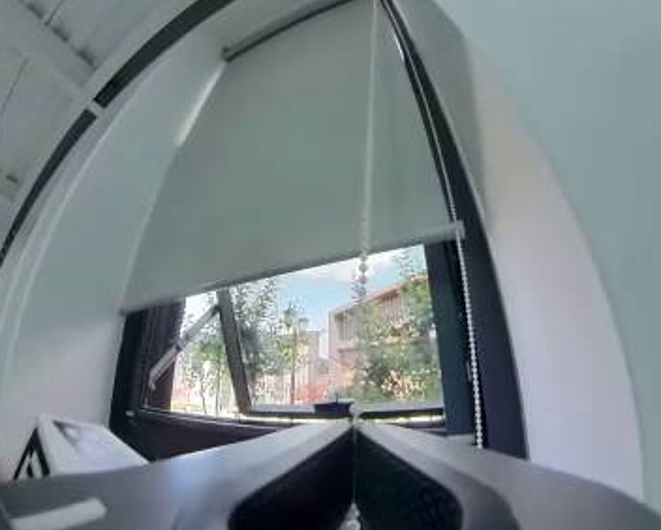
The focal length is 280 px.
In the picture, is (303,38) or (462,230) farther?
(303,38)

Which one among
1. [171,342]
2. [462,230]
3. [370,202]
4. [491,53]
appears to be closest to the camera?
[491,53]

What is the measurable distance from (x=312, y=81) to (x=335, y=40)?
23.4 cm

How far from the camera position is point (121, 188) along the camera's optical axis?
0.643m

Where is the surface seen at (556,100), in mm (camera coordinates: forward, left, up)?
(109, -113, 88)

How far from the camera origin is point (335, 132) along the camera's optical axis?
1.703 ft

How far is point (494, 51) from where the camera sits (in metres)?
0.143

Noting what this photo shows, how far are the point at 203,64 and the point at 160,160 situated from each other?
1.788 ft

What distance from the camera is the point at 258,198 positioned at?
0.532m

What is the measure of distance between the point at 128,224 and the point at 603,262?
2.785 ft

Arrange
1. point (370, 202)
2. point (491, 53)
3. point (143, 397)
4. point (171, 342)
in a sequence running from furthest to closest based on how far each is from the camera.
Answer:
point (171, 342), point (143, 397), point (370, 202), point (491, 53)

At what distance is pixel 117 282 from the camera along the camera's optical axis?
0.596 m

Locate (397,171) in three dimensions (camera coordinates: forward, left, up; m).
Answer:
(0.413, -0.099, 0.142)

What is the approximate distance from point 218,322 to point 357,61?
0.818m

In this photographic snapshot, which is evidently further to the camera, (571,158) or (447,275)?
(447,275)

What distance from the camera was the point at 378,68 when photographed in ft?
1.868

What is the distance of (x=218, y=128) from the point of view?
2.533 feet

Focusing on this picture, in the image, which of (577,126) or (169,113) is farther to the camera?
(169,113)

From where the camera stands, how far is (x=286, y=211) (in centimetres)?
47.9

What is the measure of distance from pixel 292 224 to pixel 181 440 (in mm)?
432

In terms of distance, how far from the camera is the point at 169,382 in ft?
2.086

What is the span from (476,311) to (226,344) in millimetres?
742

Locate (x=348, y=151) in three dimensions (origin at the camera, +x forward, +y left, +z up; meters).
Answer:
(0.479, -0.029, 0.199)
